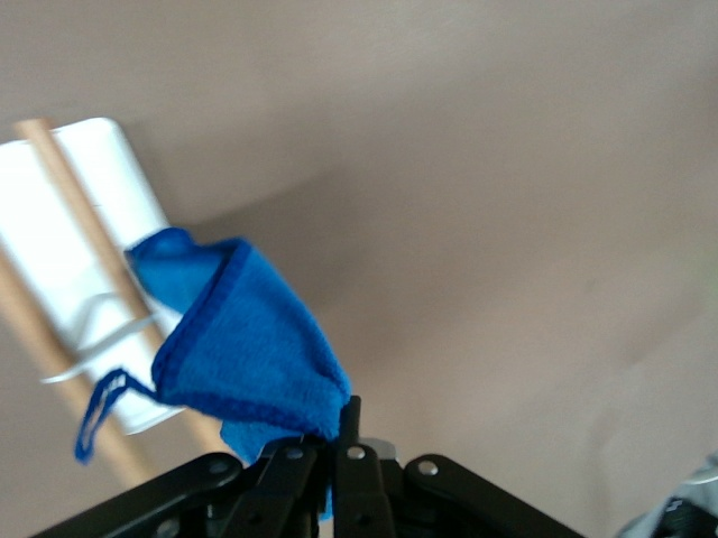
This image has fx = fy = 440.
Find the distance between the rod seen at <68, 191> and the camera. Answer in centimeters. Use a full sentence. The estimated depth of the rod seen at <68, 191> from the camera is 23.0 cm.
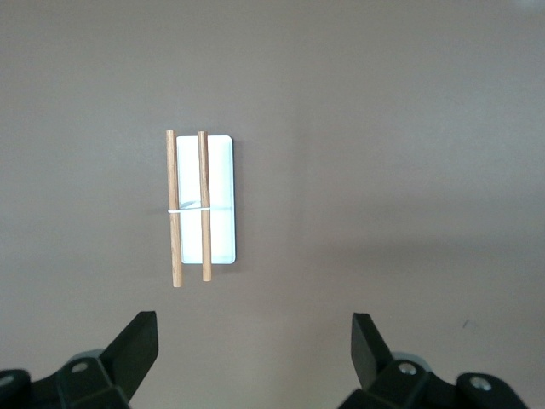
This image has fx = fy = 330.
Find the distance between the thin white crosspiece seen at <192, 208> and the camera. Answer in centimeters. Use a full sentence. The estimated depth of the thin white crosspiece seen at <192, 208> from the camera is 52.5 cm.
